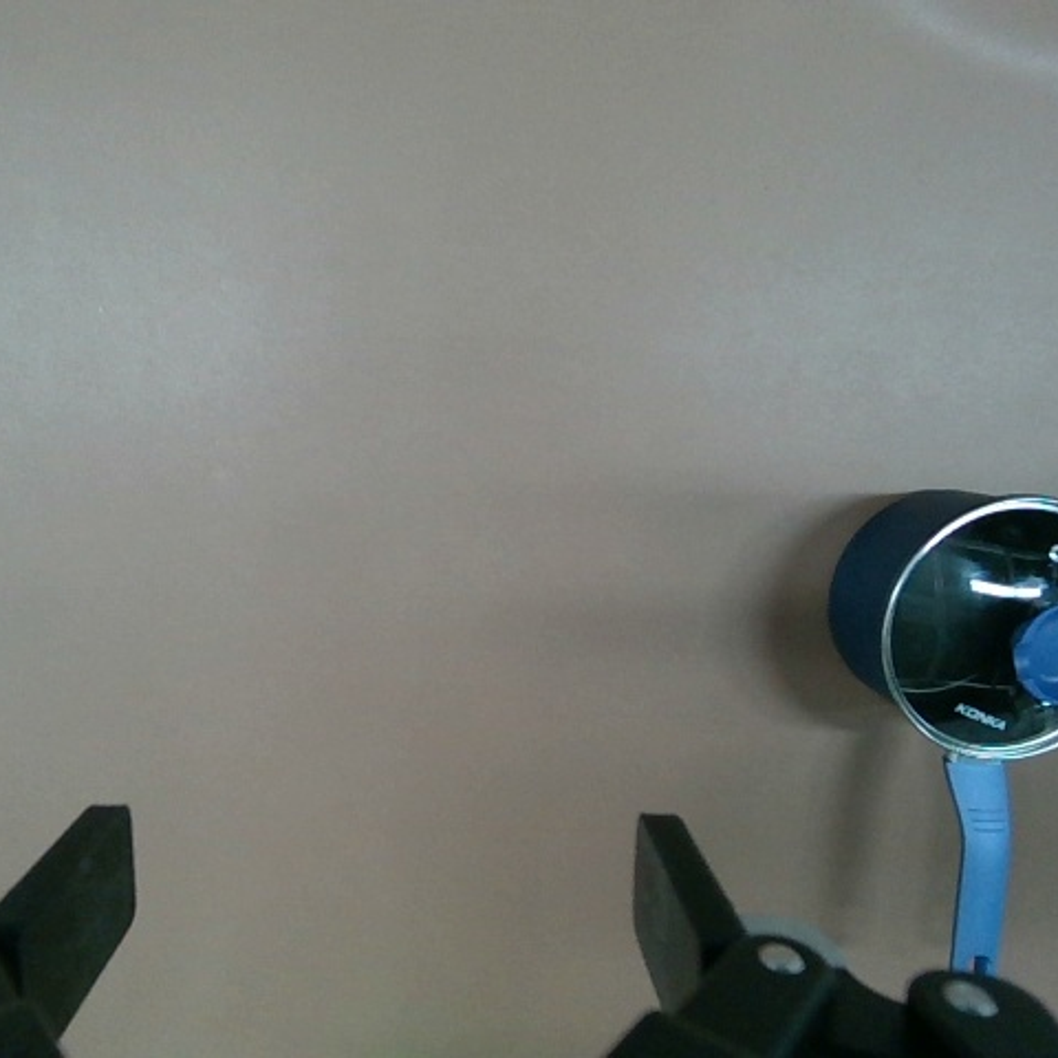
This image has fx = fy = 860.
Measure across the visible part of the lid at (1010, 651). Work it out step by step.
True size ≈ 16.9 cm
Edge pixels: (1010, 499), (1010, 757)
Size in the image = 757 - 499 = 258 px
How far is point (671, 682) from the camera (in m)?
0.627
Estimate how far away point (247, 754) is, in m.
0.625
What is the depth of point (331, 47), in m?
0.551
